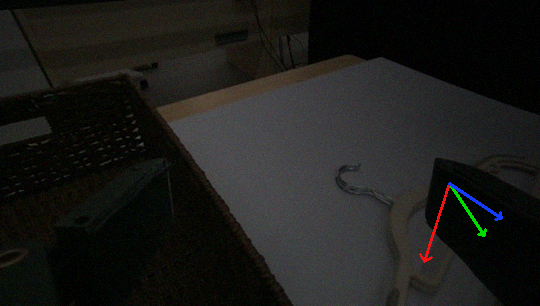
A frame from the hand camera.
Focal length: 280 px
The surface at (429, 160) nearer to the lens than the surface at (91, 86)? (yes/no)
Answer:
No.
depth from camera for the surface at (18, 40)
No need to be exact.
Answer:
1027 mm.
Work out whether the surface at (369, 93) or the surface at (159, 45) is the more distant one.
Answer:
The surface at (159, 45).
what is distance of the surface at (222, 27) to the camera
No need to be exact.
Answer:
1513 mm.
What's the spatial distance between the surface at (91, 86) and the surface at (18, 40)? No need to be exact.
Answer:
1090 mm.
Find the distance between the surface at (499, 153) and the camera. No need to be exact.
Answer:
419 mm.
